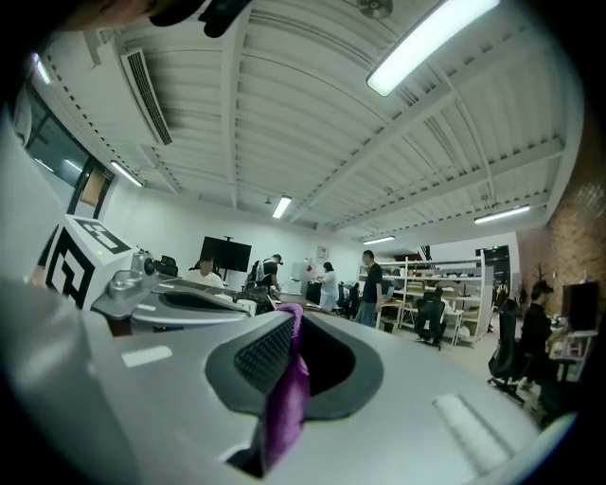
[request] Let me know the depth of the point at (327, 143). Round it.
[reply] 192cm
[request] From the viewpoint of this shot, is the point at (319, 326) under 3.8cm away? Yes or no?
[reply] no
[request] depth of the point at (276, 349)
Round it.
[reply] 8cm
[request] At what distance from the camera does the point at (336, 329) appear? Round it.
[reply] 8cm
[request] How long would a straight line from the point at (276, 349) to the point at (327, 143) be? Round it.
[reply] 233cm
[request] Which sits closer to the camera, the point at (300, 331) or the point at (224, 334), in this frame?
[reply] the point at (224, 334)
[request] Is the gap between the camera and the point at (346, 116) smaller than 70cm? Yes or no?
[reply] no
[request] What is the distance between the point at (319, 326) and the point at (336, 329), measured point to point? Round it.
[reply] 1cm
